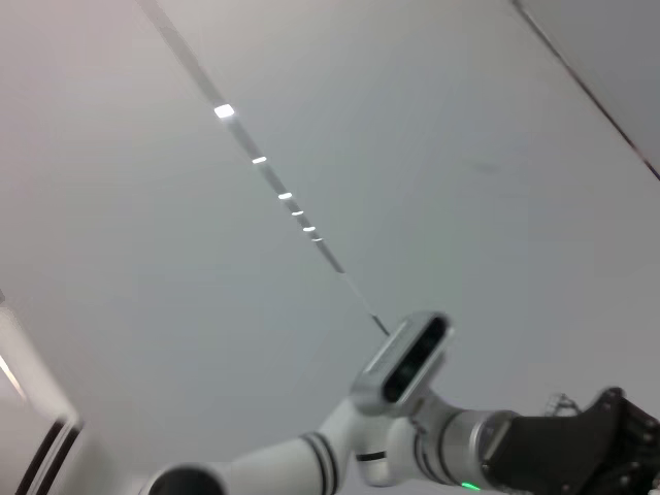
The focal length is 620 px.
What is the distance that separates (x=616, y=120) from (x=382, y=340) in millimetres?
449

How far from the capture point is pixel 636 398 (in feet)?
2.748

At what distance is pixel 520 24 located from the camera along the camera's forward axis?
2.925ft

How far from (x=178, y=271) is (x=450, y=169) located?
40.5 cm

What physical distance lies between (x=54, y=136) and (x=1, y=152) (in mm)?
78

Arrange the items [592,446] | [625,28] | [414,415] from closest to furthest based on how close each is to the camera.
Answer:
1. [592,446]
2. [414,415]
3. [625,28]

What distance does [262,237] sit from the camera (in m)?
0.874

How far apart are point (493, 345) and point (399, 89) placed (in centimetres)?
38.1

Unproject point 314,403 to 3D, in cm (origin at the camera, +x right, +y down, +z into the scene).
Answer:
(-3.1, 21.2, 85.2)

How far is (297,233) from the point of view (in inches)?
34.37

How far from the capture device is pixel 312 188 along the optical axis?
0.878m

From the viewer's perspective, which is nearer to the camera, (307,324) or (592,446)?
(592,446)

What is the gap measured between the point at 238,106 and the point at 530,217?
0.437 m

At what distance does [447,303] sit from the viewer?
2.820 ft

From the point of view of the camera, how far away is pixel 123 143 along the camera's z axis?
889mm

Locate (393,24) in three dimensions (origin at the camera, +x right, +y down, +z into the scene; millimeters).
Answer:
(80, -319, 894)

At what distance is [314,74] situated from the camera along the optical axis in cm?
89.1

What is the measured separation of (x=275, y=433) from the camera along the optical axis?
850 mm

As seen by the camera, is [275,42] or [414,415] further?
[275,42]

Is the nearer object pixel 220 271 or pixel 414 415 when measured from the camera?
pixel 414 415

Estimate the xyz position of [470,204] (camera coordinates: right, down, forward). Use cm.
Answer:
(18.6, -6.1, 87.1)

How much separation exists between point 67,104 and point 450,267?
58.8cm

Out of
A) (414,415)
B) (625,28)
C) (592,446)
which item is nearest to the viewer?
(592,446)
